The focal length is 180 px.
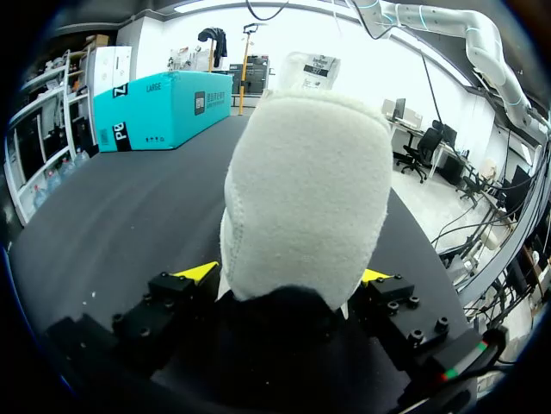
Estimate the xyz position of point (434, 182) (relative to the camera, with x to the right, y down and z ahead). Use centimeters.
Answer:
(295.7, -36.0, 258.5)

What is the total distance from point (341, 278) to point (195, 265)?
11.4cm

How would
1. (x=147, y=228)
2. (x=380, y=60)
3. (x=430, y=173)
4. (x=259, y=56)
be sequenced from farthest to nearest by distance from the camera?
(x=430, y=173), (x=380, y=60), (x=259, y=56), (x=147, y=228)

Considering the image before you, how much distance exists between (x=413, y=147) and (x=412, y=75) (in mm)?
1524

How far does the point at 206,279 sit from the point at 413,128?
12.652 ft

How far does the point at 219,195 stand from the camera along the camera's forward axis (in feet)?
0.66

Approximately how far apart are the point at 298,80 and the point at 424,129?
4.32 meters

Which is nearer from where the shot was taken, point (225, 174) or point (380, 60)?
point (225, 174)

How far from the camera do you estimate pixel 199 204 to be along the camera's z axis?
0.18 meters

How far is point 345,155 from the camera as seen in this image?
4.4 cm

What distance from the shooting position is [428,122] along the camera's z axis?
2.71 meters

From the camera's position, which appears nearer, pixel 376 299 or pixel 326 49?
pixel 376 299

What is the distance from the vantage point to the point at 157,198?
0.589 ft

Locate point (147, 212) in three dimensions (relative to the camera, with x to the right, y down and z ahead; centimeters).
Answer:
(-14.7, 1.3, 15.9)

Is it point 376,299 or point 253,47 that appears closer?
point 376,299

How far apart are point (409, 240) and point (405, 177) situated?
9.722ft

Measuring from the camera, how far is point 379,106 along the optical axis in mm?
2677

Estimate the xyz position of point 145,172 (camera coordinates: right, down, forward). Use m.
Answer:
(-0.215, -0.046, 0.225)

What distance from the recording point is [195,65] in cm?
204.3

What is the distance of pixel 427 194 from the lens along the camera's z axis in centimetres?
207.4

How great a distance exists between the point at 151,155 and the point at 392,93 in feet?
12.26

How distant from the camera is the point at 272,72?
2.38 m

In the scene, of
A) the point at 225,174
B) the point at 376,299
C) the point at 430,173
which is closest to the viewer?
the point at 376,299
